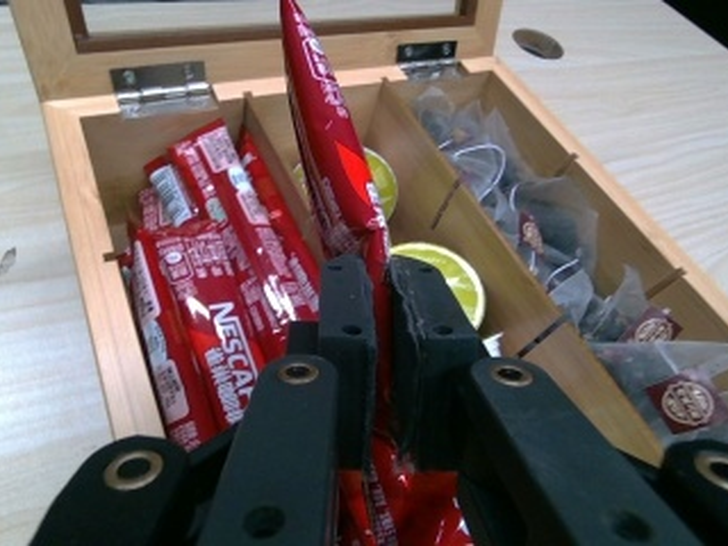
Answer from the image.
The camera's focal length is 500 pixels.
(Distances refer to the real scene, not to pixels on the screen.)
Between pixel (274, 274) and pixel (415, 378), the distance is 3.9 inches.
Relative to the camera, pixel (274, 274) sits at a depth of 6.7 inches.
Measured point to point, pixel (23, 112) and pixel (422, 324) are 11.8 inches apart.
